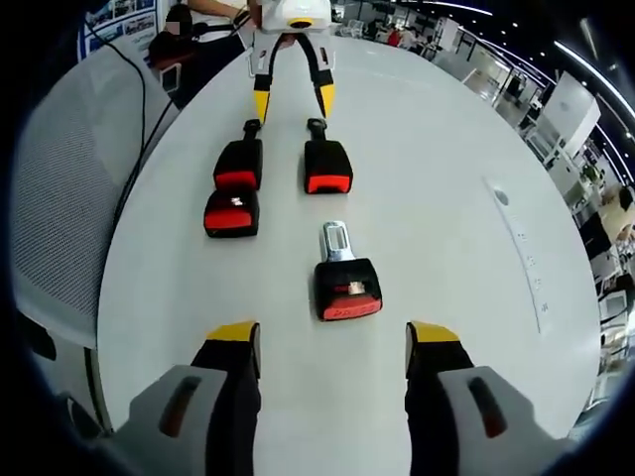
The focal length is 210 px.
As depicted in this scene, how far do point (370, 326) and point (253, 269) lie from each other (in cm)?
11.4

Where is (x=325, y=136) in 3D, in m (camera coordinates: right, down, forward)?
(0.003, -0.147, 0.285)

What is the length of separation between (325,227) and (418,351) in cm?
15.2

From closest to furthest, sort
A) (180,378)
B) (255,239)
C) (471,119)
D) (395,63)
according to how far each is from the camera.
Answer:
(180,378)
(255,239)
(471,119)
(395,63)

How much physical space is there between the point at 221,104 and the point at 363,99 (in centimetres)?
29.1

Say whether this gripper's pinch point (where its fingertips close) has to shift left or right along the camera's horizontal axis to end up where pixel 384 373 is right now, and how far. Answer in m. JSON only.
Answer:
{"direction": "right", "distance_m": 0.047}

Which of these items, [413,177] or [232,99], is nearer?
[413,177]

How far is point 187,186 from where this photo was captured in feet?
0.712

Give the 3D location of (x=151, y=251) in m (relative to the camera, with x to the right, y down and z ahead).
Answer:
(-0.186, 0.016, 0.170)

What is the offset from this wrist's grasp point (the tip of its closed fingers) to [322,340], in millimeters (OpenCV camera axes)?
(-5, 23, 31)

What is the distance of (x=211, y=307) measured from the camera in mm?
156

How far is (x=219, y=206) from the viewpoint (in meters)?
0.174

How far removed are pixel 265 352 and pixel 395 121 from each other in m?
0.406

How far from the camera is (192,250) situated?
17.9 cm

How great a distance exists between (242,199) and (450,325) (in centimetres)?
23.9

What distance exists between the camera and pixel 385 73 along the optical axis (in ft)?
1.688

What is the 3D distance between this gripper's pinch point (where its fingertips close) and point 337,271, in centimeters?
5.4

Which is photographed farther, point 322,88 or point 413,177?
point 413,177

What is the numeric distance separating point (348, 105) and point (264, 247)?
1.044ft

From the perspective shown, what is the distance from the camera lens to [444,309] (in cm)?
17.9

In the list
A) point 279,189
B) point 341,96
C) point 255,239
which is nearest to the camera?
point 255,239

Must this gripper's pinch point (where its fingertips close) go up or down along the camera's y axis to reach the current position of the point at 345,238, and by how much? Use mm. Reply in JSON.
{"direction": "up", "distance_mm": 60}

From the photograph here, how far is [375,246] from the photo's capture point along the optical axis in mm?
206

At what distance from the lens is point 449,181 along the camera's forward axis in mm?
279

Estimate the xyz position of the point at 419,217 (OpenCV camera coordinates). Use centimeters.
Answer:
(11.4, -2.2, 23.3)

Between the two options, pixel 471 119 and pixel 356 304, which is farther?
pixel 471 119

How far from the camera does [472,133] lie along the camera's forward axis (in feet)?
1.309
